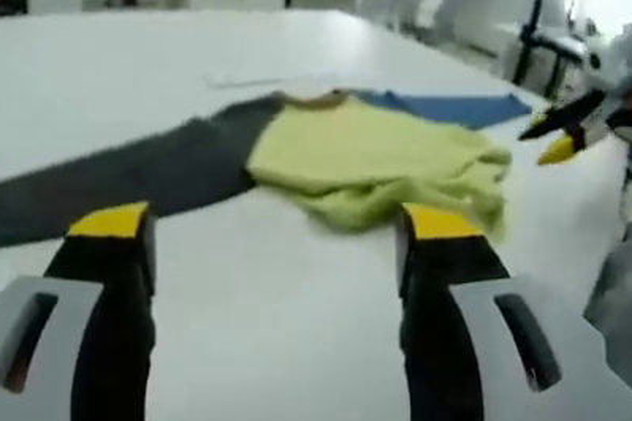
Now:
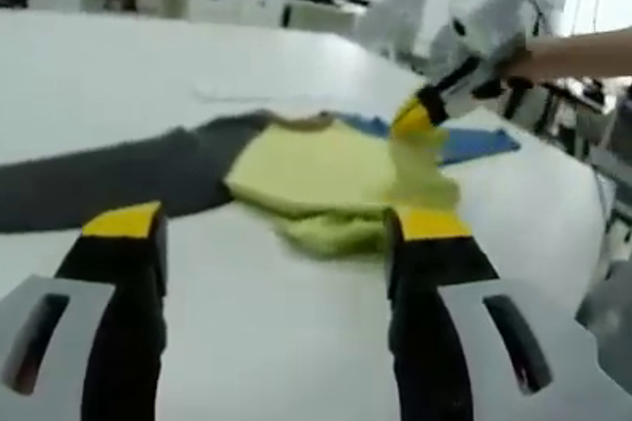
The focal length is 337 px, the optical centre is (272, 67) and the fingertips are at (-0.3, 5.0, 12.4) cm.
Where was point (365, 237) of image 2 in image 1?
[388, 206]
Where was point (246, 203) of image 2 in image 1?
[269, 186]
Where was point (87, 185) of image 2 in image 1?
[105, 185]
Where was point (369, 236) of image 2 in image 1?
[392, 205]
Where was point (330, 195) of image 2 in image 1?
[348, 170]
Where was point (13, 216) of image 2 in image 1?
[38, 224]
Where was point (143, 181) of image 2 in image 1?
[163, 174]
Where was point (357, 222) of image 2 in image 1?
[378, 193]
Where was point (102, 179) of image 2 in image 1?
[123, 177]
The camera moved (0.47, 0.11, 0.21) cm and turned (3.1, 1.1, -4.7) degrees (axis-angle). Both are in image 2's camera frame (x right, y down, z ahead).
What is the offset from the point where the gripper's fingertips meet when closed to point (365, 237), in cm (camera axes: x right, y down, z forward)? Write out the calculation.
Same point in image 1: (388, 206)
Lens distortion: too large to triangulate
Depth: about 27.8 cm
Right of the camera: about 8.7 cm
Down from the camera: about 16.0 cm
From the fingertips = (right, down, depth) - fingertips = (8.7, 16.0, 27.8) - (-0.3, 5.0, 12.4) = (9.0, 11.0, 15.4) cm
Is that point where the fingertips would close? no
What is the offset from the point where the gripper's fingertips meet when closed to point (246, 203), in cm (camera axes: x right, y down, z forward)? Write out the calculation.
Same point in image 1: (269, 186)
Lens distortion: small
With the camera's turn undone = (269, 186) rotated by (-3.1, -1.1, 4.7) degrees = (252, 206)
Parallax in x = 252 - 246 = 6 px, too small to triangulate
Depth: about 31.8 cm
Right of the camera: about -2.7 cm
Down from the camera: about 13.7 cm
From the fingertips = (right, down, depth) - fingertips = (-2.7, 13.7, 31.8) - (-0.3, 5.0, 12.4) = (-2.4, 8.7, 19.4) cm
Is that point where the fingertips would close? no
